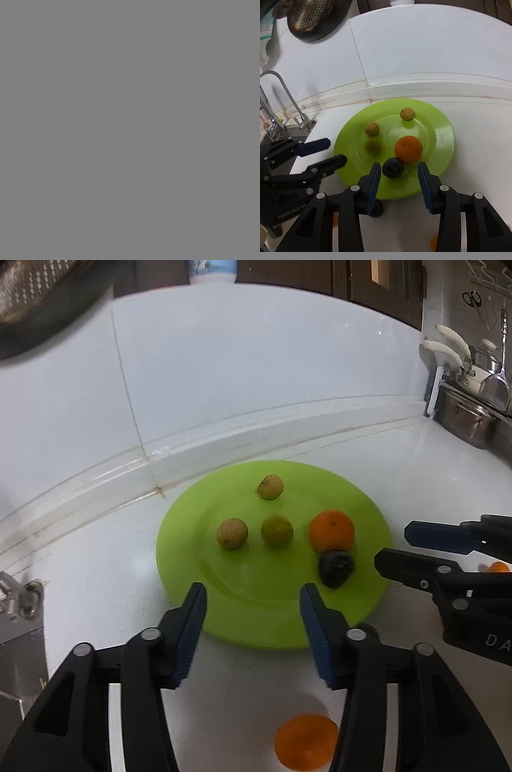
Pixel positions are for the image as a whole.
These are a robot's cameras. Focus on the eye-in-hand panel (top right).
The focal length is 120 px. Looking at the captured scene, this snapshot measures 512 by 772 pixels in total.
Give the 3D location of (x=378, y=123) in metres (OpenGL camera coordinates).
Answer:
(-0.015, 0.005, -0.252)

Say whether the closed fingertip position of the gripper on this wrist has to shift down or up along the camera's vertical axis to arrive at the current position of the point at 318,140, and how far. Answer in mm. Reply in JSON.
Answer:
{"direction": "up", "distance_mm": 25}

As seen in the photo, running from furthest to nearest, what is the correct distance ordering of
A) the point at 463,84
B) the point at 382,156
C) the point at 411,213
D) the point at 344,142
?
the point at 463,84
the point at 344,142
the point at 382,156
the point at 411,213

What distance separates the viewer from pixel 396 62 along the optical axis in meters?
0.264

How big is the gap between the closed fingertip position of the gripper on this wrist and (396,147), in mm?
40

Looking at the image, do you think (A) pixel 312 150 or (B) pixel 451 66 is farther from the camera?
(B) pixel 451 66

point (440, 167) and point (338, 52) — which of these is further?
point (338, 52)

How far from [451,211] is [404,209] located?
104mm

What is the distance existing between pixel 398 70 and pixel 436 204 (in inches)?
11.40

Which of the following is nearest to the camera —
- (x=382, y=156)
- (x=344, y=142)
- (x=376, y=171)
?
(x=376, y=171)

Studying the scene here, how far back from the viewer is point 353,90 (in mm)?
328

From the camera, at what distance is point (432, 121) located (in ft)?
0.687

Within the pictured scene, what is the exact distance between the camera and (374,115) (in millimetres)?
266

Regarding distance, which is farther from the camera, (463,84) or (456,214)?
(463,84)

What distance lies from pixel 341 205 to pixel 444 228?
0.059 metres

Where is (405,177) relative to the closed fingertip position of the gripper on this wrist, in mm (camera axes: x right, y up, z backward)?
(11, -26, -25)

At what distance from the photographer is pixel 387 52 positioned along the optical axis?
0.814ft

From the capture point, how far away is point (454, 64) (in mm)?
229

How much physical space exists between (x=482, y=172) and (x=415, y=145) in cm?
11.8

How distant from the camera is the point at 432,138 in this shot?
188mm

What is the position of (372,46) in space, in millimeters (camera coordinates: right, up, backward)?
(-38, 192, -240)

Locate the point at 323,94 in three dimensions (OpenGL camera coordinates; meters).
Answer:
(-0.219, 0.111, -0.365)

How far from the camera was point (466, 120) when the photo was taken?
0.682 ft

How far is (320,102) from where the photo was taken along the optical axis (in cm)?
37.9

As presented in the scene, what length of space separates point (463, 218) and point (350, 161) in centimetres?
19.5

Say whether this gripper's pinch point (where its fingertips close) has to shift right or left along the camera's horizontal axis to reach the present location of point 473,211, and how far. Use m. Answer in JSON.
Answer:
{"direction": "right", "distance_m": 0.036}

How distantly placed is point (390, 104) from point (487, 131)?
22.1cm
